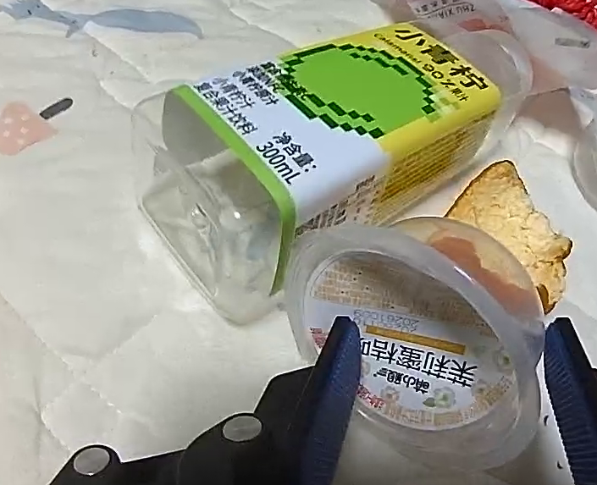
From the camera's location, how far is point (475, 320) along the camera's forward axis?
0.372 ft

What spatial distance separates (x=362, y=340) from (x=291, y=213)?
1.37 inches

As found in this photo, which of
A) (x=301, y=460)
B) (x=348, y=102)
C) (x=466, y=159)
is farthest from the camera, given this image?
(x=466, y=159)

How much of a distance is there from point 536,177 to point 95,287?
17.7 centimetres

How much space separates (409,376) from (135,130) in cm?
12.0

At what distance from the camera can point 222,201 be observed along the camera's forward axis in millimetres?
124

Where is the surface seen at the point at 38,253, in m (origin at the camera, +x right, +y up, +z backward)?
(-0.078, -0.005, -0.142)

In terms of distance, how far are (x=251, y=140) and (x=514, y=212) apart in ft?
0.323

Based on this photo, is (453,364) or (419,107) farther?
(419,107)

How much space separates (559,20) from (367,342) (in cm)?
14.6

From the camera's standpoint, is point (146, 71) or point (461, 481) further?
point (146, 71)

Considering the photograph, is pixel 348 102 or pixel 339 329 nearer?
pixel 339 329

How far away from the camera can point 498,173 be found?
0.582 ft

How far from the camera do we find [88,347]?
0.431ft

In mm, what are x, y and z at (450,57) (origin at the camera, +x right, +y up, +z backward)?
(50, 63, -164)

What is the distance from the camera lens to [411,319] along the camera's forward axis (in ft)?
0.399

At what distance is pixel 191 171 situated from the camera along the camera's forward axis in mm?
129

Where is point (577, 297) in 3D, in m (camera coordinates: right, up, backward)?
(0.103, -0.022, -0.175)

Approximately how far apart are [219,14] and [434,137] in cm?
13.1

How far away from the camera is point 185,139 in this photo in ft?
0.420

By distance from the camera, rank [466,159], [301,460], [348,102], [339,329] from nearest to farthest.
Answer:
[301,460] < [339,329] < [348,102] < [466,159]

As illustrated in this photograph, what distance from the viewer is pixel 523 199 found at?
0.174m

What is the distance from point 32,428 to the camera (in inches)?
4.55
